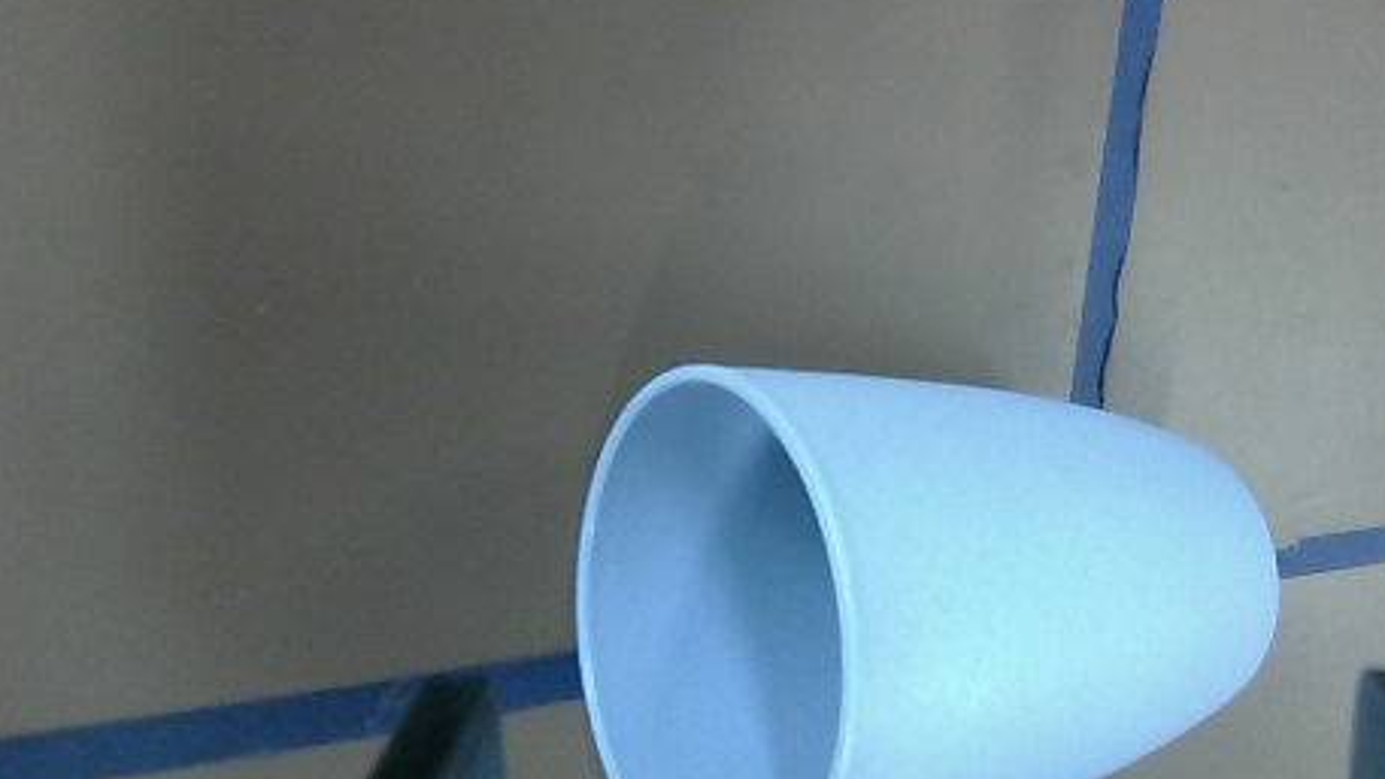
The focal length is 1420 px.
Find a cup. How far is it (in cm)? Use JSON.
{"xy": [889, 610], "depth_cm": 17.4}
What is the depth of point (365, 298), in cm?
20.9
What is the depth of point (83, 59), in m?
0.18
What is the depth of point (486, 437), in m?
0.22
